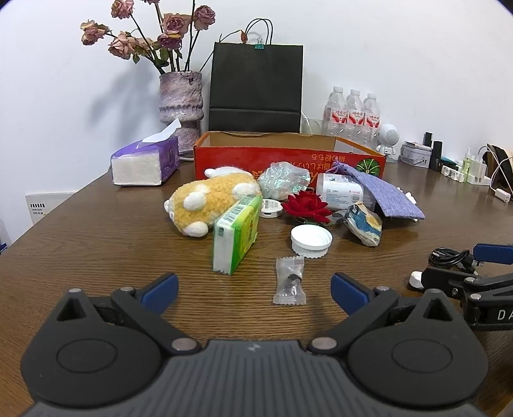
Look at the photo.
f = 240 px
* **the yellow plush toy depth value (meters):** 0.240
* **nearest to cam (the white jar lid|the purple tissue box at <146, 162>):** white jar lid
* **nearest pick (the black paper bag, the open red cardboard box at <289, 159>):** open red cardboard box
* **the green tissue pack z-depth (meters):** 0.182
